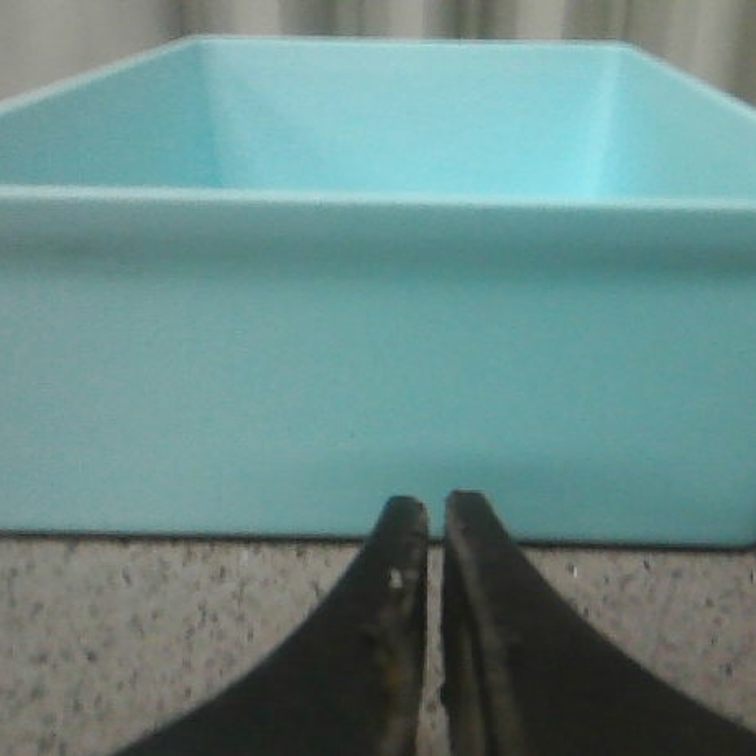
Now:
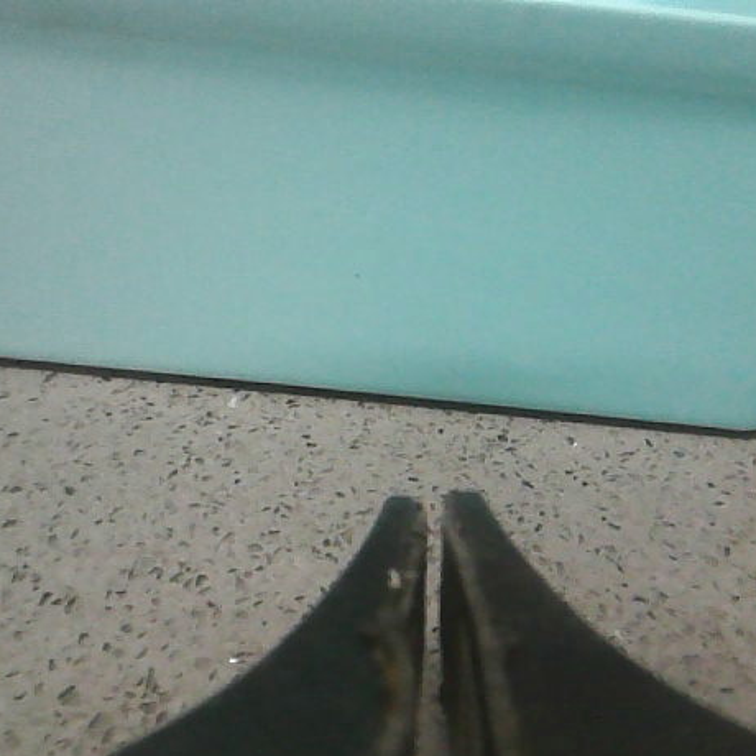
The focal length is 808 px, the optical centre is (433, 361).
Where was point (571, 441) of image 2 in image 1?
[571, 570]
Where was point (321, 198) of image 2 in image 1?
[316, 364]
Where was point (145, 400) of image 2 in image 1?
[161, 561]
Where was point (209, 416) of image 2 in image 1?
[223, 572]
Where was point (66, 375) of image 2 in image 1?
[88, 543]
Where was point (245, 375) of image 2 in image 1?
[254, 530]
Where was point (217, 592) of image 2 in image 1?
hidden
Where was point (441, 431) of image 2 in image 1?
hidden
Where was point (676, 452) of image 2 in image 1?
[674, 574]
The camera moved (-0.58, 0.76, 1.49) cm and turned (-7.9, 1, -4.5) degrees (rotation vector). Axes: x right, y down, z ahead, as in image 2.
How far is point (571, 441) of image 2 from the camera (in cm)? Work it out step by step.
Same point in image 1: (571, 570)
Lens distortion: small
With the camera's turn undone = (571, 570) rotated by (7.9, -1, 4.5) degrees = (541, 463)
Parallax in x = 541 - 571 = -30 px
Pixels from centre = 541 - 433 = 108 px
Depth = (focal length × move right - pixels from centre × move ahead) / parallax = (808 × (-0.58) - 108 × 1.49) / (-30) = (-468.64 - 160.92) / (-30) = -629.56 / (-30) = 21.0 cm
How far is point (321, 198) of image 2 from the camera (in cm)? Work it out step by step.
Same point in image 1: (316, 364)
Lens distortion: small
With the camera's turn undone = (316, 364) rotated by (7.9, -1, 4.5) degrees = (305, 242)
Parallax in y = 242 - 198 = 44 px
Pixels from centre = 242 - 361 = -119 px
Depth = (focal length × move down - pixels from centre × move ahead) / parallax = (808 × 0.76 - (-119) × 1.49) / 44 = (614.08 - (-177.31)) / 44 = 791.39 / 44 = 18.0 cm
